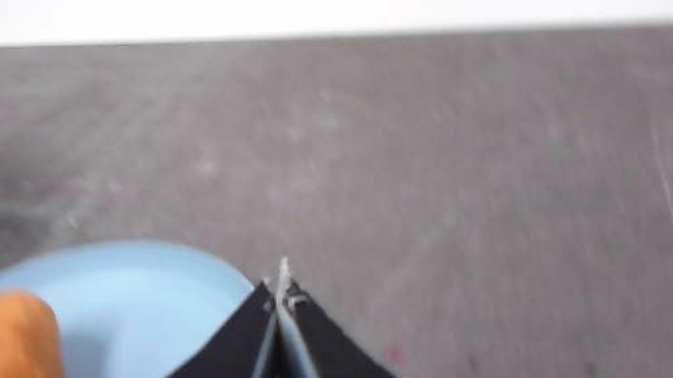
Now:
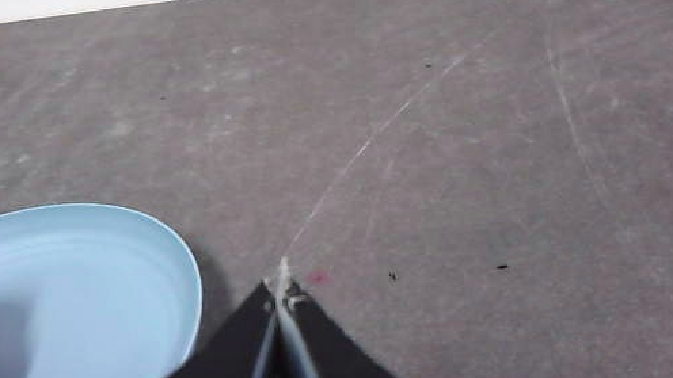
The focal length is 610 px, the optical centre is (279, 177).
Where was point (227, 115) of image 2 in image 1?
[311, 165]
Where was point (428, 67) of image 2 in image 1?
[522, 137]
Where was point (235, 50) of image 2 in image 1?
[325, 97]
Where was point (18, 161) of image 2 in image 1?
[109, 189]
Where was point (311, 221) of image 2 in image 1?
[389, 291]
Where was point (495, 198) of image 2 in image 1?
[588, 293]
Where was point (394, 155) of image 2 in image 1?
[480, 230]
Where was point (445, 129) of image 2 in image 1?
[537, 208]
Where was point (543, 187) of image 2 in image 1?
[641, 288]
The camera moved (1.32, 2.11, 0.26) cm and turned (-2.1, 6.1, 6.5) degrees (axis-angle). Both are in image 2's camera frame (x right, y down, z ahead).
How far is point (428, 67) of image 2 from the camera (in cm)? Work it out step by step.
Same point in image 1: (522, 137)
Lens distortion: small
With the camera's turn undone = (522, 137) rotated by (2.1, -6.1, -6.5) degrees = (443, 93)
Parallax in y = 93 - 67 = 26 px
Pixels from centre = 93 - 177 = -84 px
Depth = (focal length * move down - pixels from centre * move ahead) / parallax = (610 * 2.11 - (-84) * 0.26) / 26 = (1287.1 - (-21.84)) / 26 = 1308.94 / 26 = 50.3 cm
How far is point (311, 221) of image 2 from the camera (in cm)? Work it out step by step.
Same point in image 1: (389, 291)
Lens distortion: small
With the camera's turn undone = (389, 291) rotated by (2.1, -6.1, -6.5) degrees = (333, 257)
Parallax in y = 257 - 221 = 36 px
Pixels from centre = 257 - 177 = 80 px
Depth = (focal length * move down - pixels from centre * move ahead) / parallax = (610 * 2.11 - 80 * 0.26) / 36 = (1287.1 - 20.8) / 36 = 1266.3 / 36 = 35.2 cm
